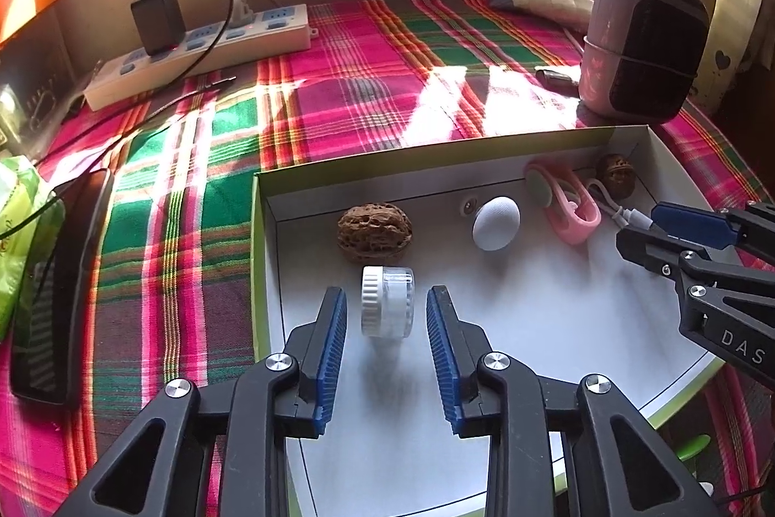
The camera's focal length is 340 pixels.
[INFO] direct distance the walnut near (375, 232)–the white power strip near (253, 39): 24.0 cm
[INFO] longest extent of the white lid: 2.7 cm
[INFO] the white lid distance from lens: 11.6 cm
